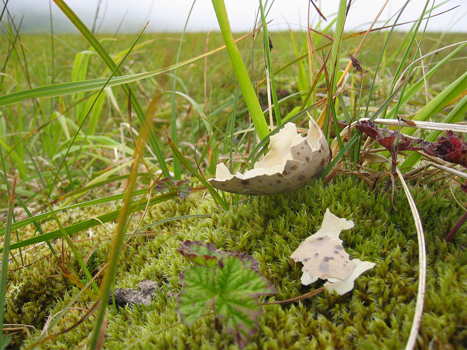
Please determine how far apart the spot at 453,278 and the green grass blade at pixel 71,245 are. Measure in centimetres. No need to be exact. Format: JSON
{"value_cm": 16}
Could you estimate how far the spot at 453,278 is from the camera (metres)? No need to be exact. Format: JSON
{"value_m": 0.13}
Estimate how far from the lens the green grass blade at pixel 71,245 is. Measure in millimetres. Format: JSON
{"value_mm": 162}
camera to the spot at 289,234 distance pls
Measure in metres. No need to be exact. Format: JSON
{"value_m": 0.16}
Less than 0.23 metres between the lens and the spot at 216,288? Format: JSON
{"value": true}
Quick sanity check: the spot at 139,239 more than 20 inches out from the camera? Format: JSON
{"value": false}
